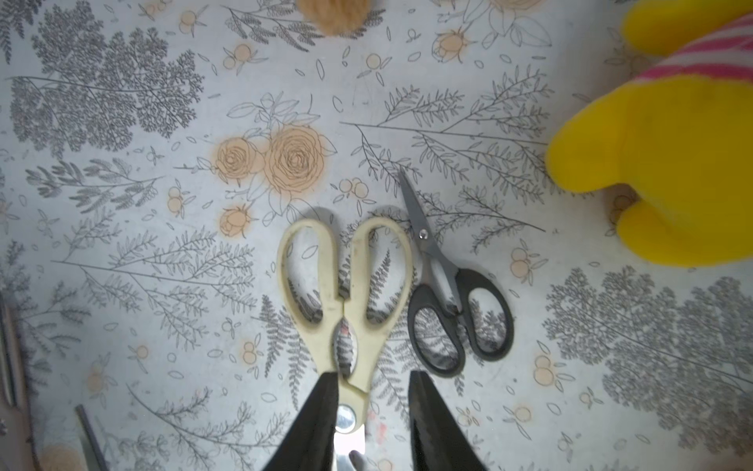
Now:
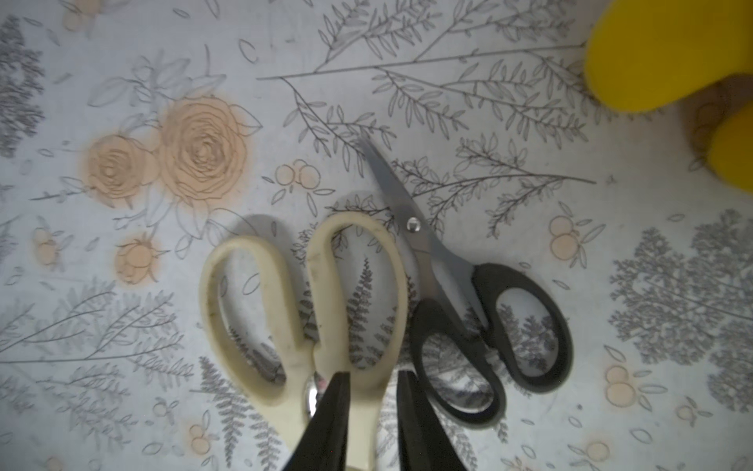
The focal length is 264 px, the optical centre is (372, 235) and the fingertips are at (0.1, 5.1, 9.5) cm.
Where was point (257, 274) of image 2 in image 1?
[315, 246]
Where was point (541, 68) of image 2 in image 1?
[521, 153]
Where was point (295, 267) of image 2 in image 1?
[340, 247]
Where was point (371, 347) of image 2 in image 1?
[380, 311]
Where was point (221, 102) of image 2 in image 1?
[314, 132]
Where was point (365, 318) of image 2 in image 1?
[380, 290]
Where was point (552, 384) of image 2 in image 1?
[498, 360]
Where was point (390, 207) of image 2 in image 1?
[410, 220]
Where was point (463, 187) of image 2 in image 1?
[460, 217]
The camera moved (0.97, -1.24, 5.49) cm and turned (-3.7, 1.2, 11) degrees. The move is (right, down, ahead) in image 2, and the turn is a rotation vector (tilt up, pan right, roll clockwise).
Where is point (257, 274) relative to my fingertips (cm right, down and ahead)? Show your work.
Match in image 1: (315, 246)
Lens distortion: small
Corrected for the turn = (315, 246) rotated by (3.7, -1.2, -11) degrees = (311, 240)
Parallax in x = 311 - 257 = 54 px
Pixels from centre = 311 - 372 = -61 px
Depth = (focal length × move right - pixels from centre × move ahead) / parallax = (264 × 0.97 - (-61) × 5.49) / 54 = (256.08 - (-334.89)) / 54 = 590.97 / 54 = 10.9 cm
Right of the camera = (x - centre x) × depth / focal length = (257 - 372) × 10.9 / 264 = -4.7 cm
Down from the camera = (y - centre y) × depth / focal length = (274 - 235) × 10.9 / 264 = 1.6 cm
Offset = (right, down, depth) - fingertips = (-4.7, 1.6, 10.9) - (0.1, 5.1, 9.5) = (-4.8, -3.5, 1.4) cm
If I closed now, would that point be between the fingertips? no
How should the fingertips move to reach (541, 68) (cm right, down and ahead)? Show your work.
Match in image 1: (521, 153)
Lens distortion: small
Corrected for the turn = (521, 153) rotated by (3.7, -1.2, -11) degrees = (497, 108)
Parallax in x = 497 - 541 = -44 px
Pixels from centre = 497 - 372 = 125 px
Depth = (focal length × move right - pixels from centre × move ahead) / parallax = (264 × 0.97 - 125 × 5.49) / (-44) = (256.08 - 686.25) / (-44) = -430.17 / (-44) = 9.8 cm
Right of the camera ≈ 6.3 cm
Down from the camera ≈ -5.8 cm
Offset = (right, down, depth) - fingertips = (6.3, -5.8, 9.8) - (0.1, 5.1, 9.5) = (6.2, -10.9, 0.3) cm
If I closed now, would that point be between the fingertips? no
